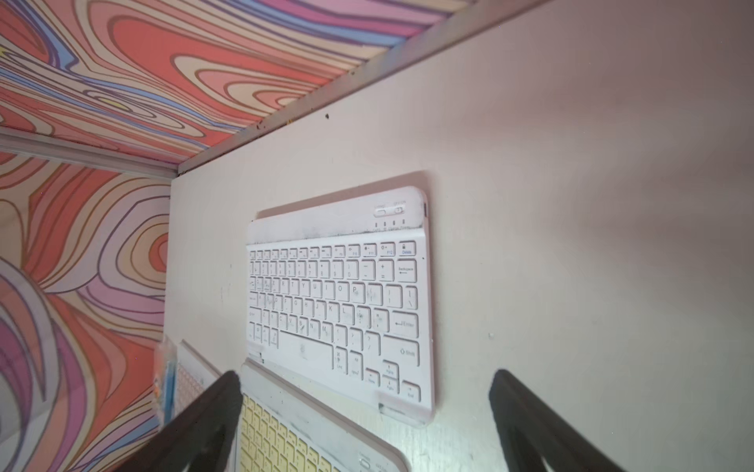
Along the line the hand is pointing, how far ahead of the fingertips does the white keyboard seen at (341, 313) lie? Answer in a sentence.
In the pointing direction, the distance still to close between the jaws and the white keyboard seen at (341, 313) is 10.8 centimeters.
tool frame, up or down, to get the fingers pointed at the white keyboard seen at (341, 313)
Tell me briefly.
The gripper should go down.
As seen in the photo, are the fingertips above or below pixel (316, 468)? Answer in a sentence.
The fingertips appear above pixel (316, 468) in the photo.
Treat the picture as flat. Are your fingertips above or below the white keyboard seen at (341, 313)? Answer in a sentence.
The fingertips appear below the white keyboard seen at (341, 313) in the picture.
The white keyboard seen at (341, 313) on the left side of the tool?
yep
